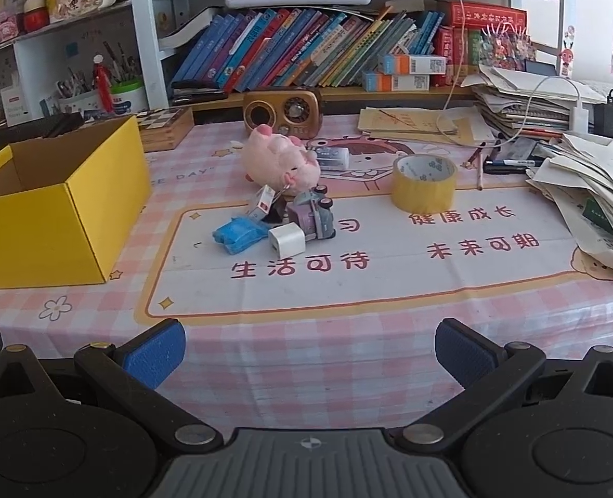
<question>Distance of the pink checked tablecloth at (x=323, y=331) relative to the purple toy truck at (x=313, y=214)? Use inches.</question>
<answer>roughly 5.2in</answer>
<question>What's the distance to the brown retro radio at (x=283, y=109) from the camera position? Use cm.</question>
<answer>I'd say 63.6cm.</answer>
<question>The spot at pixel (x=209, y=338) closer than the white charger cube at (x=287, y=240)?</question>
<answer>yes</answer>
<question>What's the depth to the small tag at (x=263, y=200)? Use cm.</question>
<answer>Somewhere near 43.4cm.</answer>
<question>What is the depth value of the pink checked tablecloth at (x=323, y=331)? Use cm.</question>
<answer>Roughly 31.0cm from the viewpoint.</answer>
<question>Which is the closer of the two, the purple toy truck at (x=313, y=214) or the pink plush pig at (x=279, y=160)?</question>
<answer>The purple toy truck is in front.</answer>
